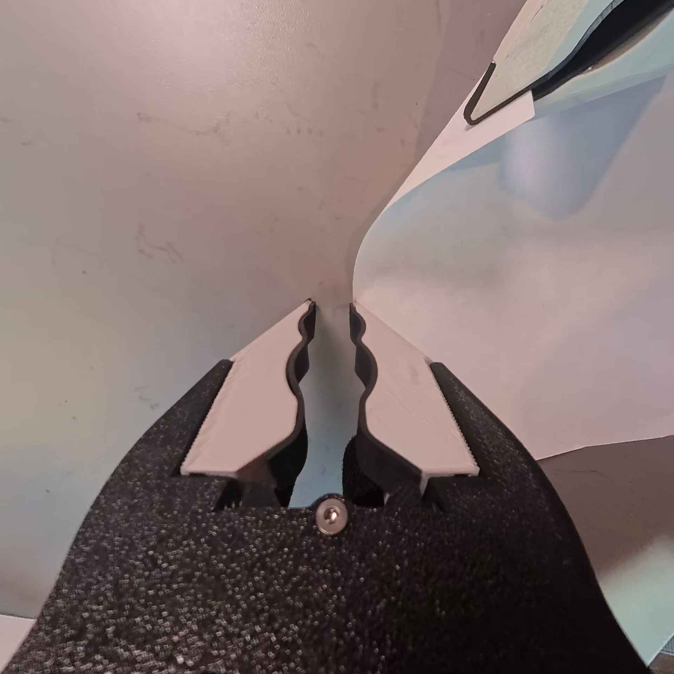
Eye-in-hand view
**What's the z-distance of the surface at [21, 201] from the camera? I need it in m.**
I'd say 0.14 m.

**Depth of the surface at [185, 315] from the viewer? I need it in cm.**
The depth is 15 cm.

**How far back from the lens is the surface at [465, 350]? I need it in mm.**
The surface at [465, 350] sits about 163 mm away.

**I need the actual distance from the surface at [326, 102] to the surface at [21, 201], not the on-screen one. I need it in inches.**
About 6 in.

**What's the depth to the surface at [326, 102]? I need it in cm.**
13 cm or so.

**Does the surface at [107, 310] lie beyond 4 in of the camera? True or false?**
True

